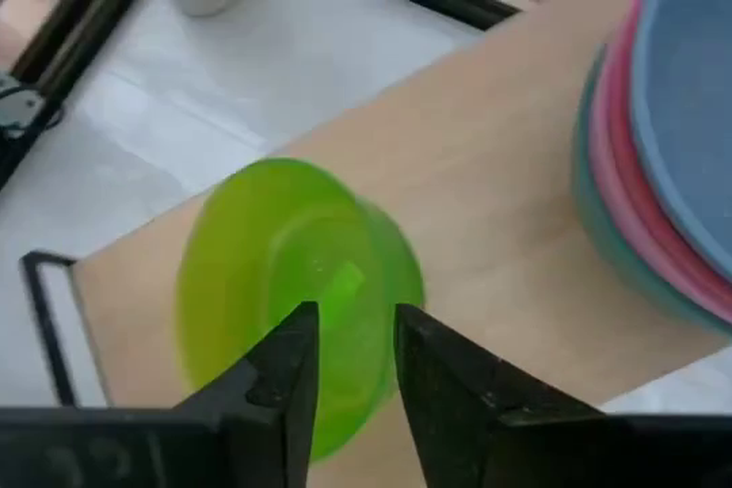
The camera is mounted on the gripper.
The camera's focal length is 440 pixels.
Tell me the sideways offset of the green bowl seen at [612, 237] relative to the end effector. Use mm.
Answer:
About 99 mm to the right, I think.
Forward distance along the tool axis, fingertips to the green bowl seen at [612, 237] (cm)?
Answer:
About 5.5 cm along the axis.
